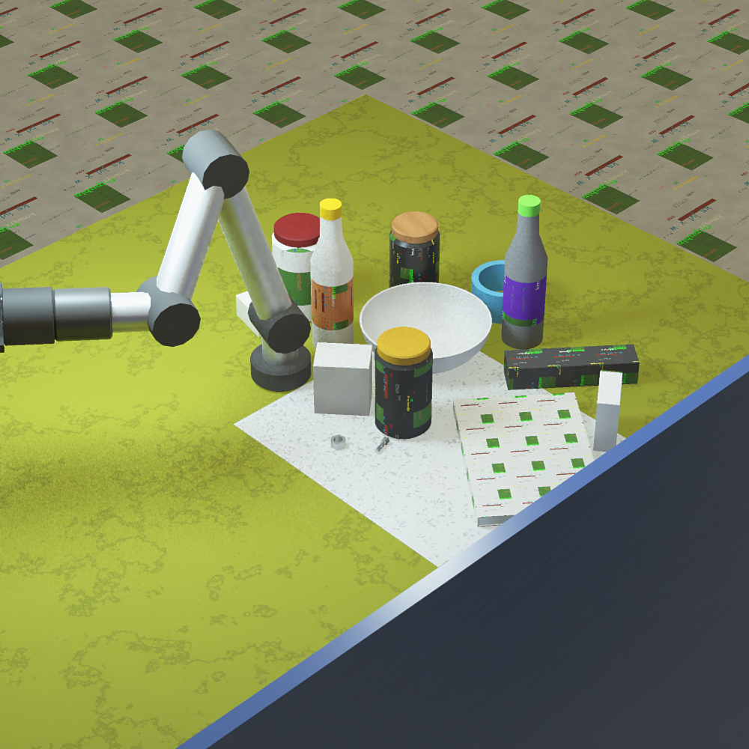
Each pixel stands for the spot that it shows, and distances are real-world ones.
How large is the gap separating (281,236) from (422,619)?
0.93 meters

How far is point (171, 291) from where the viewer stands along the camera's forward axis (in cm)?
244.0

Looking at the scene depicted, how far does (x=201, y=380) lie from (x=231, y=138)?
2.51 m

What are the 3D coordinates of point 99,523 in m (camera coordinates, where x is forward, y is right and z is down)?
(2.476, -0.352, 0.190)

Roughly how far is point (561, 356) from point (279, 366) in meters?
0.39

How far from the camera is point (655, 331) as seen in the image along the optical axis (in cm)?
281.2

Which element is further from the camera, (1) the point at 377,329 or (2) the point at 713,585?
(1) the point at 377,329

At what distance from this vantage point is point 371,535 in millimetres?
2455

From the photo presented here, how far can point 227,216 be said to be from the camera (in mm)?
2510

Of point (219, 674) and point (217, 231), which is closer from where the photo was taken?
point (219, 674)

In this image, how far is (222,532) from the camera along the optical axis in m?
2.46

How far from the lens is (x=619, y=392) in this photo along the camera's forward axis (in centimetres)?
256.0

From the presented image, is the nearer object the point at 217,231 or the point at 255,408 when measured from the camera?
the point at 255,408

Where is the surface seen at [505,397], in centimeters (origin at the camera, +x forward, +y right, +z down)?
(265.8, 17.9, 3.1)

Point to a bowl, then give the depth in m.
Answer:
(434, 314), 2.808 m

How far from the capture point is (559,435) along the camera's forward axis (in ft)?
8.50

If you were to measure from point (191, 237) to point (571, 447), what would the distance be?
1.886ft

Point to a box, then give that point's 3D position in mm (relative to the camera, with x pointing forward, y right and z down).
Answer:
[568, 366], at (2681, 269, -11)

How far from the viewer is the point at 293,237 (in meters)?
2.74
